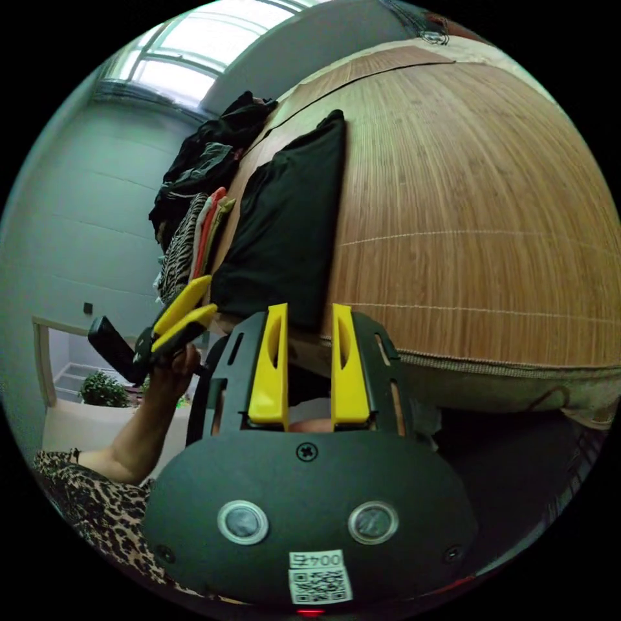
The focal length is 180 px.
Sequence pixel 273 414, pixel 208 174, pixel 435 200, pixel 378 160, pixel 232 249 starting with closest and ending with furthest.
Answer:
pixel 273 414 → pixel 435 200 → pixel 378 160 → pixel 232 249 → pixel 208 174

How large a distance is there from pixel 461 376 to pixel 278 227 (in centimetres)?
30.2

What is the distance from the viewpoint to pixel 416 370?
13.1 centimetres

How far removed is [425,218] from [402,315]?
0.313 feet

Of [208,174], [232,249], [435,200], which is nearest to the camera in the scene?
[435,200]

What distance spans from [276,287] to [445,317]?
202 mm

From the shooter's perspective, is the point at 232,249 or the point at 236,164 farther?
the point at 236,164

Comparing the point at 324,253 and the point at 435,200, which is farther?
the point at 324,253

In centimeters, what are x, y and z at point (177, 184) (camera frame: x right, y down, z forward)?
(-69.7, -67.7, 62.9)

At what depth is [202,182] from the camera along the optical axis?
587 mm

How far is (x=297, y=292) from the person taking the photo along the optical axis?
216 mm

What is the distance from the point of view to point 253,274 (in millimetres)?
291

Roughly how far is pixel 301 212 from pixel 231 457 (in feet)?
0.912

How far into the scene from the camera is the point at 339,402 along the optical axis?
0.065m

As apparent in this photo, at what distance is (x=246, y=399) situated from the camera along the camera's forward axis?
0.210 feet

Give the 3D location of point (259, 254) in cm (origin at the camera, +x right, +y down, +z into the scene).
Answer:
(-9.0, -10.4, 29.0)

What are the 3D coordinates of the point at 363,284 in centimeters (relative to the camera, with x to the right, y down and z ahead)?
(5.0, -3.0, 16.9)

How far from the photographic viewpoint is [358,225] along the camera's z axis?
183mm

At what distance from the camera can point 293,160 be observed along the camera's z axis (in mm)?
296

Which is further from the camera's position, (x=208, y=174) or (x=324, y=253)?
(x=208, y=174)

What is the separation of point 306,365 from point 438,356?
17.6cm

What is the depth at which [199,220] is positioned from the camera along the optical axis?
0.454 m

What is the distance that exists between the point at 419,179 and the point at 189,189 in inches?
38.09
